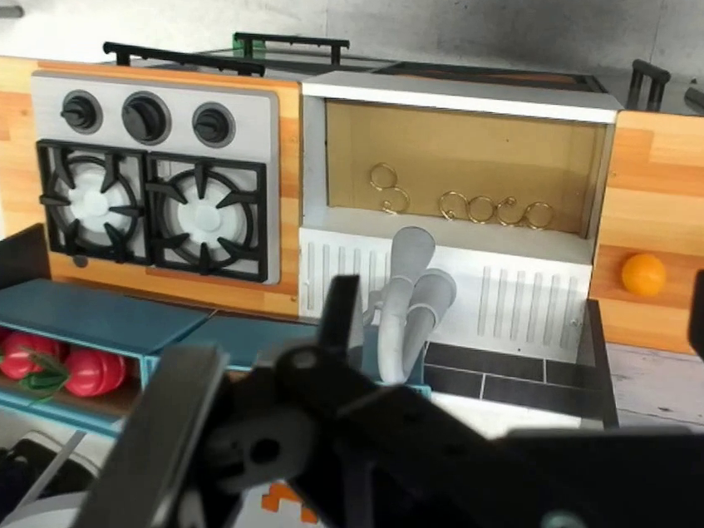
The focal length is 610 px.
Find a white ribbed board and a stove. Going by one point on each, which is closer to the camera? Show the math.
White ribbed board: at (516, 313), depth ~ 63.7 cm
Stove: at (158, 150), depth ~ 70.9 cm
Comparison: 63.7 < 70.9
Answer: white ribbed board
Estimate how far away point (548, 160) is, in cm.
66.2
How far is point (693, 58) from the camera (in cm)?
102.9
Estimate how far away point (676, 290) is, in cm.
59.4
